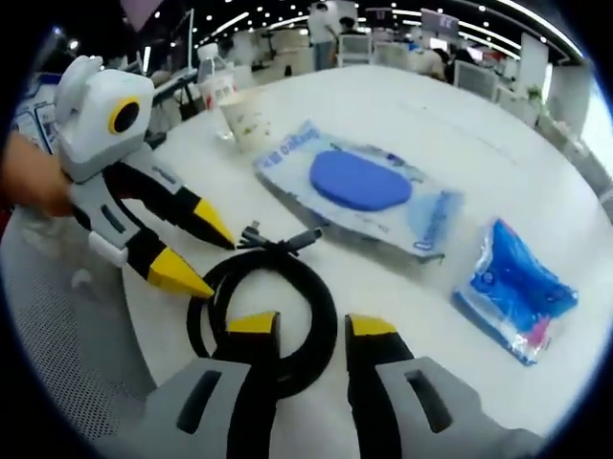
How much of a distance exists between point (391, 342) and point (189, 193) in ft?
0.571

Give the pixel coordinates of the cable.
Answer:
(325, 324)

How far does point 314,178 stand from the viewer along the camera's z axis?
0.193 meters

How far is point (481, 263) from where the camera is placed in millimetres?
104

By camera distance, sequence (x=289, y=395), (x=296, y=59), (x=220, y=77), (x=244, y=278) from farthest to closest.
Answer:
(x=296, y=59) → (x=220, y=77) → (x=244, y=278) → (x=289, y=395)

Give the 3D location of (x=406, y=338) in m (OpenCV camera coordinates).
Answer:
(0.063, 0.074, 0.108)

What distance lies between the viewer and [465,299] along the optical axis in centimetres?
10.7

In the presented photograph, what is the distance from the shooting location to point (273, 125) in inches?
12.43

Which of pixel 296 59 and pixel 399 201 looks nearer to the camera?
pixel 399 201

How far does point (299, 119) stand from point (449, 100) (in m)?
0.472

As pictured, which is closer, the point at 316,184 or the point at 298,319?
the point at 298,319

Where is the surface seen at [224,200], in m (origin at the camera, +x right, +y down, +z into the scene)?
(-0.094, -0.028, 0.208)

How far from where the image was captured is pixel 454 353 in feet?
0.303

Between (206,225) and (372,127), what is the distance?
26.9 centimetres

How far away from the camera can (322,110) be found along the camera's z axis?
0.341 metres

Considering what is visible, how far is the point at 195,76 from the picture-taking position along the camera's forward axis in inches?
18.32

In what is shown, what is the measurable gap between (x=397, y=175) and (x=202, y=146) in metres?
0.320

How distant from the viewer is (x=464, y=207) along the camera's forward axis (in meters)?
0.167
